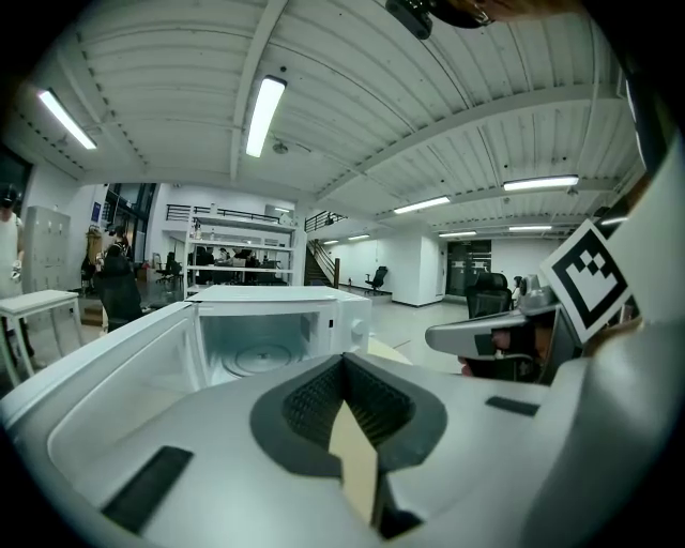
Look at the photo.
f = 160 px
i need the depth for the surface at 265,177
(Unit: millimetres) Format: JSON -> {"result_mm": 2764}
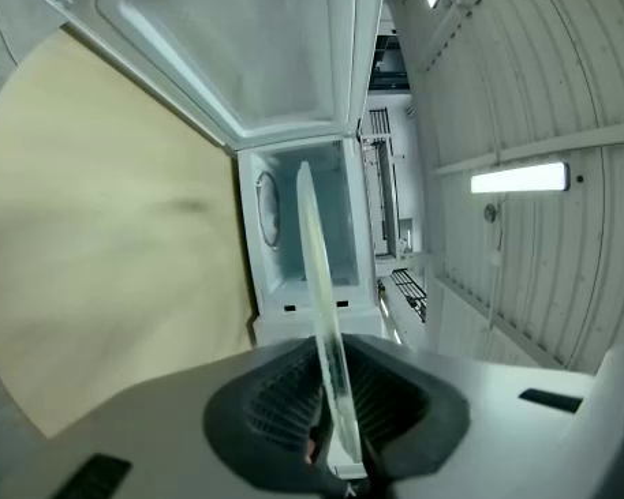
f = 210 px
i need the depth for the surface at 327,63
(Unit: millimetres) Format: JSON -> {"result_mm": 178}
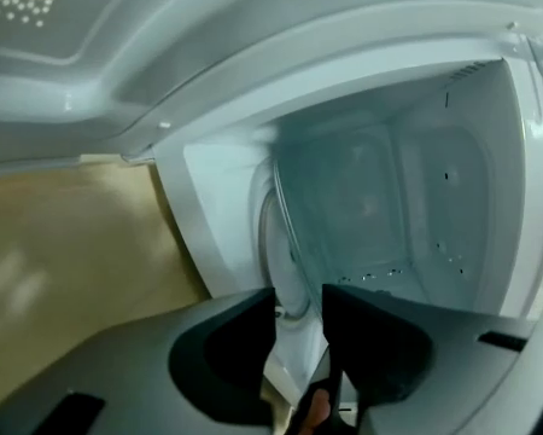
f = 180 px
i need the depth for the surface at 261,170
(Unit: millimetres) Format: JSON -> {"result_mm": 180}
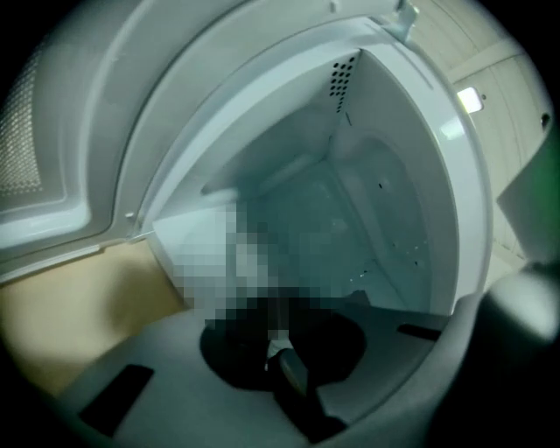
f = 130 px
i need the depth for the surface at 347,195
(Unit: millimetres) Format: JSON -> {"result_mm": 260}
